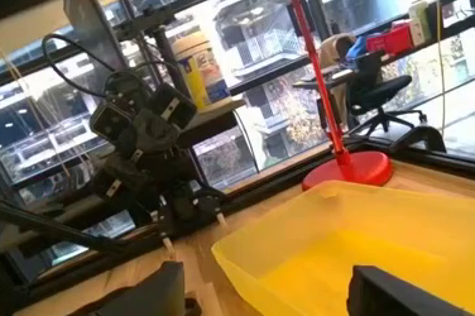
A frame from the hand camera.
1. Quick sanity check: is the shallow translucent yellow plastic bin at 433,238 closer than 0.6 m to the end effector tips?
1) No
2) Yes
2)
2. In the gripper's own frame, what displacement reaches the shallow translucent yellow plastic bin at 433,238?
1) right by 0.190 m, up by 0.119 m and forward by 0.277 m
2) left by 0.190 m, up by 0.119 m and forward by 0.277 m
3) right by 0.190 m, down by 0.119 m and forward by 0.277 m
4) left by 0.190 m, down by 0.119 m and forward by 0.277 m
3)
